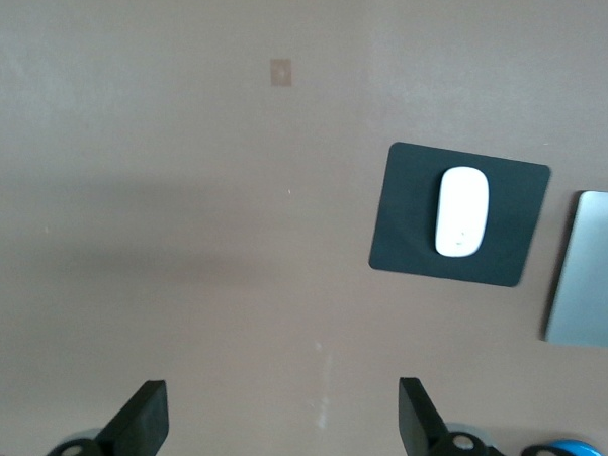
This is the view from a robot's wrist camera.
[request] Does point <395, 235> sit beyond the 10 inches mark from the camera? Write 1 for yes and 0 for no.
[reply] 1
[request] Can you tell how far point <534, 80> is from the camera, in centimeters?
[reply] Approx. 46.2 centimeters.
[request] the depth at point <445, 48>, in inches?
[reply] Approx. 17.8 inches.
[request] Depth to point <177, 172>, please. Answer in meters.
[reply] Approx. 0.478 meters.
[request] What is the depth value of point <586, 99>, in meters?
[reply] Approx. 0.468 meters.
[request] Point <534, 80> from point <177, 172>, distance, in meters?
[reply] Approx. 0.441 meters.
